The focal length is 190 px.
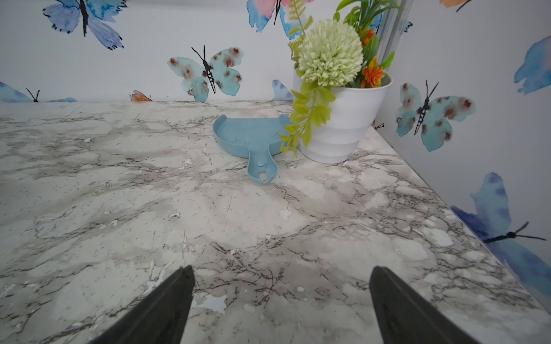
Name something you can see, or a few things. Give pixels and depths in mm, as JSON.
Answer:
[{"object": "blue dustpan", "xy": [253, 133], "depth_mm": 345}, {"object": "artificial plant", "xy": [343, 119], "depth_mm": 230}]

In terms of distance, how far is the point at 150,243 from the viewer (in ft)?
0.638

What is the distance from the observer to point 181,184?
25.4cm

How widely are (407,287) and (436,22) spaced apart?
1.432 ft

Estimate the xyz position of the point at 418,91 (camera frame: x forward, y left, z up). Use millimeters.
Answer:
(364, -267, 140)

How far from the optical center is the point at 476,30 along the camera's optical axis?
0.905 ft

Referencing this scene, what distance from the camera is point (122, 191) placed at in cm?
24.1

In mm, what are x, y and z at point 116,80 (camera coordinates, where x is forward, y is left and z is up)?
(393, 328, 171)

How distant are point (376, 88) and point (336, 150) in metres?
0.087

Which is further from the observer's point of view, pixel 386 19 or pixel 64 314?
pixel 386 19

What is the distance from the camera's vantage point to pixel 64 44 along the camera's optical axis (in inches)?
13.81

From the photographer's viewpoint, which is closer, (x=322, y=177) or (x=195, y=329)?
(x=195, y=329)

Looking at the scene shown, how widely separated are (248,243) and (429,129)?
367mm

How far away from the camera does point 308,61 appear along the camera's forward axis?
19.1 centimetres

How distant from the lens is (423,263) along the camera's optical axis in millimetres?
192

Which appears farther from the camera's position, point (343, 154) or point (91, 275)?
point (343, 154)

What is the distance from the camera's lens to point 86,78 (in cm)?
38.3
